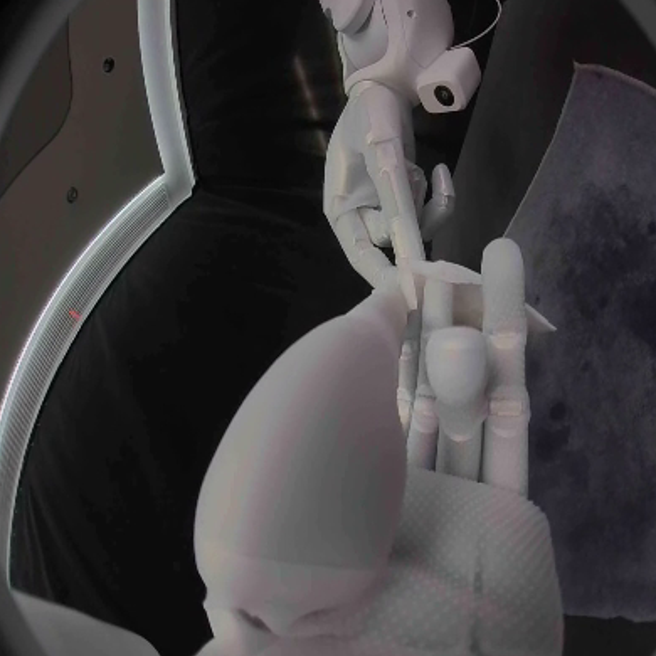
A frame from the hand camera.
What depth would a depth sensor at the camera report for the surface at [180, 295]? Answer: 94.5 cm.
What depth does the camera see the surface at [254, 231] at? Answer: 113.2 cm.
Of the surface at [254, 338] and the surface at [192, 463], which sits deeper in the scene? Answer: The surface at [254, 338].
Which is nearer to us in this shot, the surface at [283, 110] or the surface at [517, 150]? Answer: The surface at [517, 150].
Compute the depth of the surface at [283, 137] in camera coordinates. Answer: 102.3 cm.
